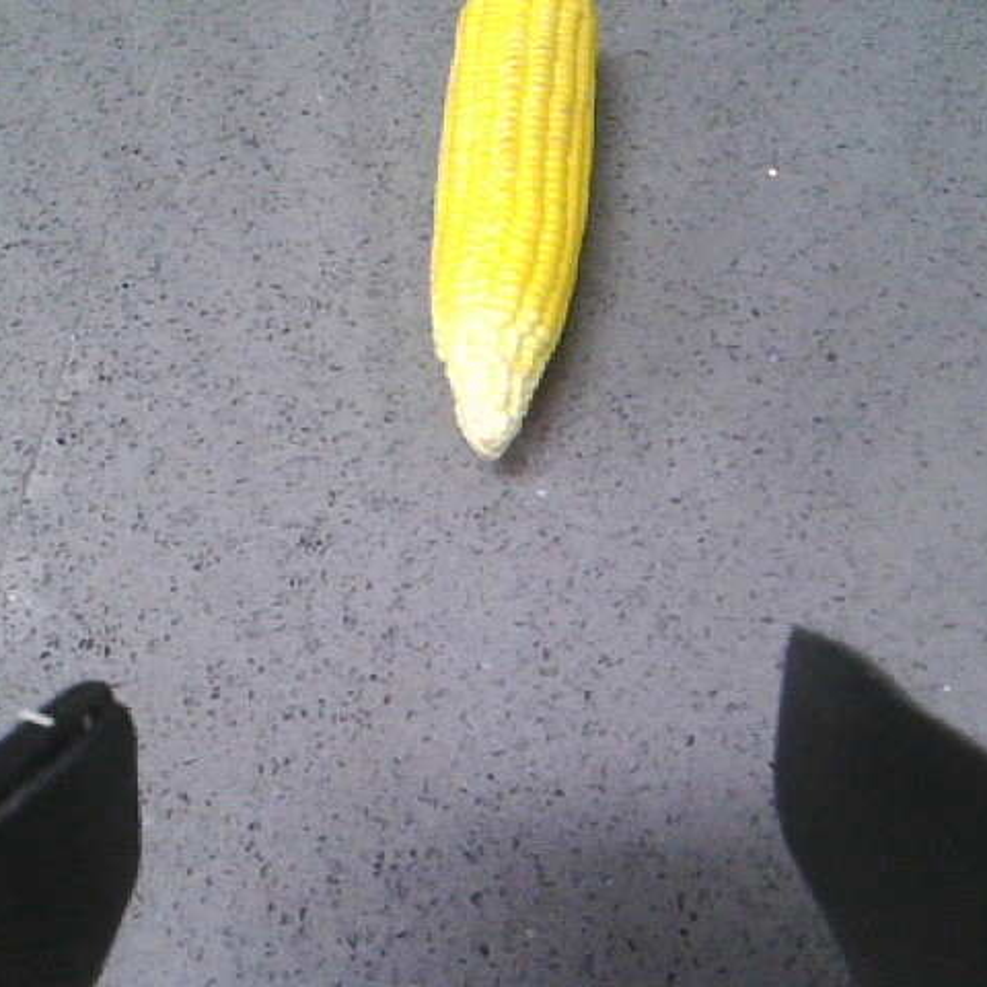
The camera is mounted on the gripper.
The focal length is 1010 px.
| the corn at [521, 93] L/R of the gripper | right |
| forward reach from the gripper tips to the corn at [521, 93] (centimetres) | 23.4 |
